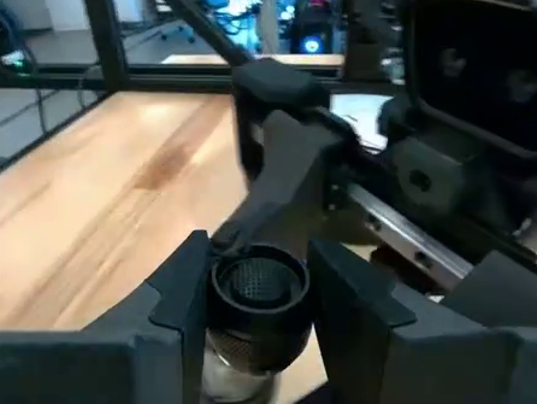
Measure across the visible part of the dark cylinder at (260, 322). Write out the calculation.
Real size ~ 3.0 cm
Edge pixels: (260, 245), (260, 373)
Size in the image = 373 - 245 = 128 px
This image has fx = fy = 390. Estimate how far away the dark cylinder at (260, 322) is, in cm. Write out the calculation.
Distance from the camera = focal length * real size / size in the image = 390 * 3.0 / 128 = 9.1 cm
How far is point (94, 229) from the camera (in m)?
0.323
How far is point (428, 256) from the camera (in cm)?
11.9
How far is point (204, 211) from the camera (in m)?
0.329
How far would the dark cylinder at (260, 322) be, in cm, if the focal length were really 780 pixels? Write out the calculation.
Distance from the camera = focal length * real size / size in the image = 780 * 3.0 / 128 = 18.3 cm
